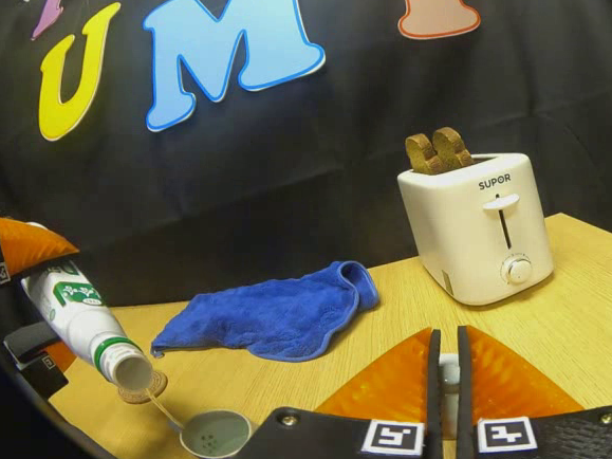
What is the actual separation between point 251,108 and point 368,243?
35.0 centimetres

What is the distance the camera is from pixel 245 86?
0.560 meters

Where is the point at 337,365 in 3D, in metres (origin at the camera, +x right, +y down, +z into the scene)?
(0.021, 0.161, 0.332)

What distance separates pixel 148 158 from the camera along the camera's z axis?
2.044 feet

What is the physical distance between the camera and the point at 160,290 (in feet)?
2.332

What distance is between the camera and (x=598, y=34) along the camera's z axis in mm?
310

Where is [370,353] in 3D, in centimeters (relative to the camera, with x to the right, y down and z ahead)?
(5.7, 14.9, 33.2)

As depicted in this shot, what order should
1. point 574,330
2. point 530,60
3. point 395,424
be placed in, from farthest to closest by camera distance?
1. point 530,60
2. point 574,330
3. point 395,424

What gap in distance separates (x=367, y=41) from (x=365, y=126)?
18.1 cm

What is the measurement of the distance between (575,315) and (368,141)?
0.452m

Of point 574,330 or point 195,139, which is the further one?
point 195,139

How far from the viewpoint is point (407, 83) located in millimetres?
526

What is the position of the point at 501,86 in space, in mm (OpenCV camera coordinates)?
(351, -309, 501)

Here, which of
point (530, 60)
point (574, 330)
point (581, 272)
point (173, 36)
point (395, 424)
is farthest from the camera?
point (173, 36)

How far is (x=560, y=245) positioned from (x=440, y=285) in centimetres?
18.9

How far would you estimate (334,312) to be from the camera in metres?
0.429

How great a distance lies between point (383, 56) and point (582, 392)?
61.4 centimetres

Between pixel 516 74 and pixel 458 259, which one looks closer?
pixel 458 259

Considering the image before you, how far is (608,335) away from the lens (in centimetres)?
17.9

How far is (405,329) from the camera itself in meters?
0.355

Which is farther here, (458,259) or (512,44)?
(512,44)

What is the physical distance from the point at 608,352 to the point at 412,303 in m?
0.264

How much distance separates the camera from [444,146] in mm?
393
